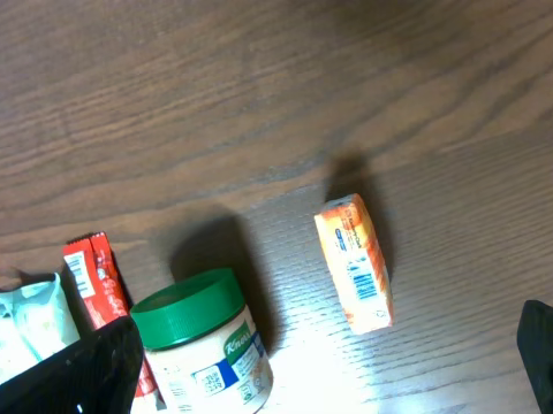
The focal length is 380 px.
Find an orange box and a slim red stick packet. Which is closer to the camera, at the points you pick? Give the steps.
Orange box: at (348, 237), depth ≈ 20.6 cm
Slim red stick packet: at (89, 259), depth ≈ 26.8 cm
Depths: 20.6 < 26.8
Closer to the camera: orange box
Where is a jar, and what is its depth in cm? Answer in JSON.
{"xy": [206, 355], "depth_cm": 20.9}
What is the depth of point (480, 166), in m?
0.249
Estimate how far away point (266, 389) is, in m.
0.232
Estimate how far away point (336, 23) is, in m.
0.245
